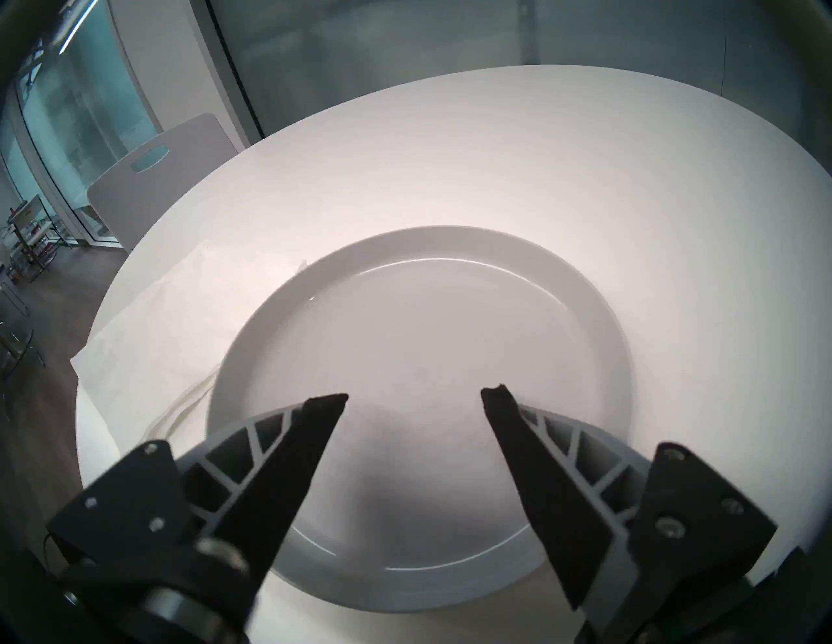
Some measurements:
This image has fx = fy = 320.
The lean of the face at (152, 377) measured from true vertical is 89 deg.
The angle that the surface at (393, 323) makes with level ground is 1 deg.
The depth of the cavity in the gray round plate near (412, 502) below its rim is 15 millimetres.
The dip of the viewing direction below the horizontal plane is 48 deg.
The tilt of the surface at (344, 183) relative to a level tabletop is 0 deg.
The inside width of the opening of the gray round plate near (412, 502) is 183 millimetres.
